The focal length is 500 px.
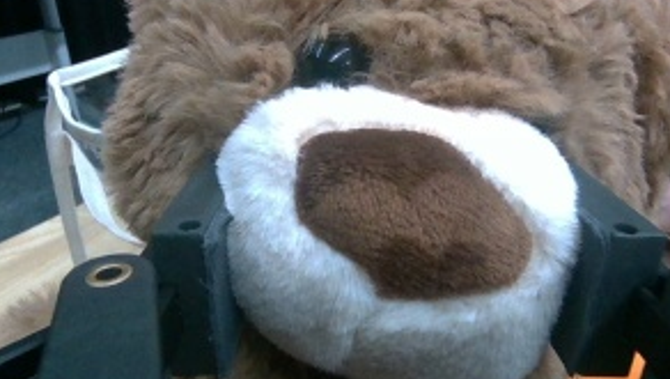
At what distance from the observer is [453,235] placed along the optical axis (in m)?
0.073

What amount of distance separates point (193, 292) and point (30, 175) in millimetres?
1879

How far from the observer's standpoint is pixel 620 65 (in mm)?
99

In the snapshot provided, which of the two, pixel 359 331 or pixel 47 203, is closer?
pixel 359 331

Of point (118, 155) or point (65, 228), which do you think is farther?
point (65, 228)

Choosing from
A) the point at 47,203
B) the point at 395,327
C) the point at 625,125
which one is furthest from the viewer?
the point at 47,203

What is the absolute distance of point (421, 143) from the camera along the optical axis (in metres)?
0.081

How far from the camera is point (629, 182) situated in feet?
0.355

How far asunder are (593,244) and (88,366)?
0.071 metres

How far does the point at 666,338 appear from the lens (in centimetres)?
7.1

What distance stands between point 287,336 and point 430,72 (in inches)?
2.03

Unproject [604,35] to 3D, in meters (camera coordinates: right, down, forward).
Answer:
(0.053, -0.030, 0.096)

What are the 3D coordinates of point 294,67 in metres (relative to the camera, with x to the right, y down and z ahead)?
(-0.008, -0.023, 0.093)

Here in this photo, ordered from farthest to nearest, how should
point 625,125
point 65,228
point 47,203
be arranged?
1. point 47,203
2. point 65,228
3. point 625,125

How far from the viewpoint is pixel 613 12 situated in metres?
0.099

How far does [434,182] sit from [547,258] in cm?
2.1

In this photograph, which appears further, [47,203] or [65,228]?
[47,203]

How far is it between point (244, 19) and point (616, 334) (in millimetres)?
84

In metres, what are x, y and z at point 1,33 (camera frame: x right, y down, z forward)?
(-1.174, -0.549, 1.723)

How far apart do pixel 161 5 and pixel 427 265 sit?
2.95 inches

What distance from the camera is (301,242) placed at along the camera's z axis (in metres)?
0.076

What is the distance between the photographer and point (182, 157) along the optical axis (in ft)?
0.332

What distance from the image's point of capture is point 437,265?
0.239ft
